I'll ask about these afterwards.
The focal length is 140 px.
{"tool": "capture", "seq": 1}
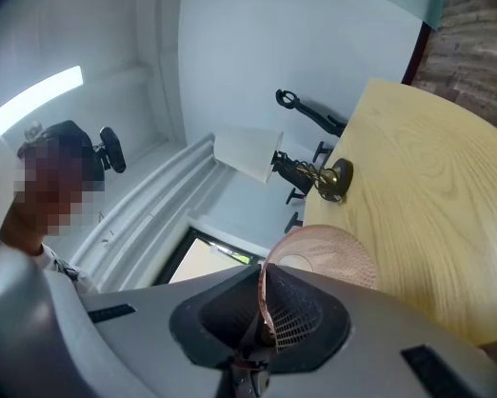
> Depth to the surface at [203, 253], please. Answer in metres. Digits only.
1.78
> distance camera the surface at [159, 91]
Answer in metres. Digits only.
1.72
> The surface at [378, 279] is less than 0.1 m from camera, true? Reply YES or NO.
NO
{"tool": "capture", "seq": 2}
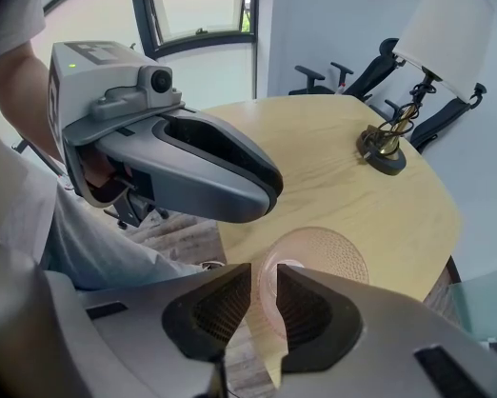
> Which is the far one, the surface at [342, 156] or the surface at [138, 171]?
surface at [342, 156]
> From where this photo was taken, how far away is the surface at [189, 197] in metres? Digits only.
0.09
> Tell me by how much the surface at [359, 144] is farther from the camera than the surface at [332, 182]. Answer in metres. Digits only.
0.04
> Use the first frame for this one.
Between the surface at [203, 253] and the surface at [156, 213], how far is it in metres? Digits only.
0.77
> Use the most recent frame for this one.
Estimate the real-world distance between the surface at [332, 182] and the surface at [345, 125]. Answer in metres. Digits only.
0.22
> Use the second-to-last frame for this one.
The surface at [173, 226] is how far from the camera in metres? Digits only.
1.50
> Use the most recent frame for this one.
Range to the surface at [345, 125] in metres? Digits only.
0.30
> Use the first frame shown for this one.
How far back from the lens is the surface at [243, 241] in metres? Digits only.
1.48
